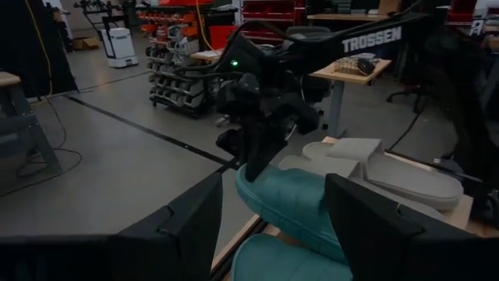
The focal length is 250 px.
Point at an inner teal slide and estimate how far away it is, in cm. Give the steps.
Location: (283, 196)
Edges: (283, 231), (318, 175)
Size in the image = √((318 − 283)² + (231 − 175)²) = 66 px
Real size ≈ 7.9 cm
Distance = focal length × real size / size in the image = 250 × 7.9 / 66 = 29.9 cm
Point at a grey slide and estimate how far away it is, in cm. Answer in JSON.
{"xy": [423, 186], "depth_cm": 40.1}
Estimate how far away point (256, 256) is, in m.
0.298
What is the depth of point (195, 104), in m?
3.017
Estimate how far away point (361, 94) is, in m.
3.610
